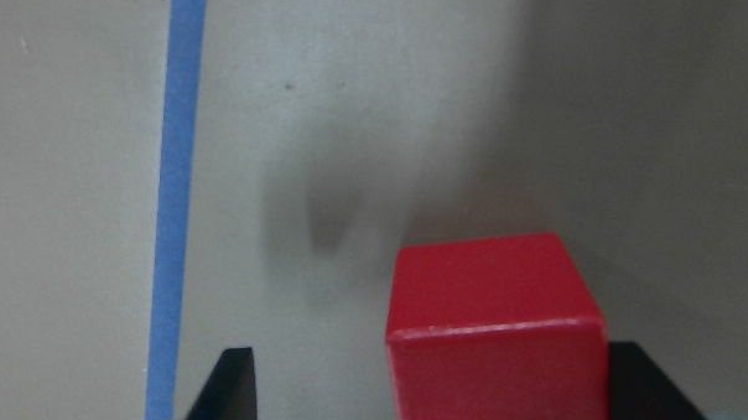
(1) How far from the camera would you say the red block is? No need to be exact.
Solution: 5 inches
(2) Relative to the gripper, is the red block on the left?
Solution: no
